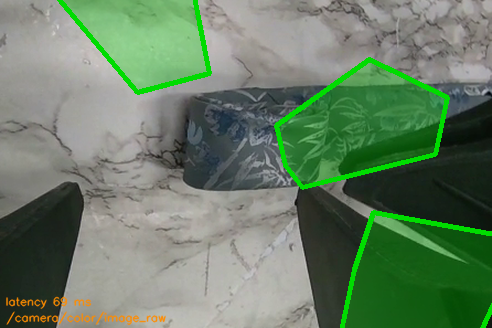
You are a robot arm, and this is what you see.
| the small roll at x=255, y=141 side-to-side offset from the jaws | Right by 1.1 in. |
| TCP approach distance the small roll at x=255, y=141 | 1.6 in. |
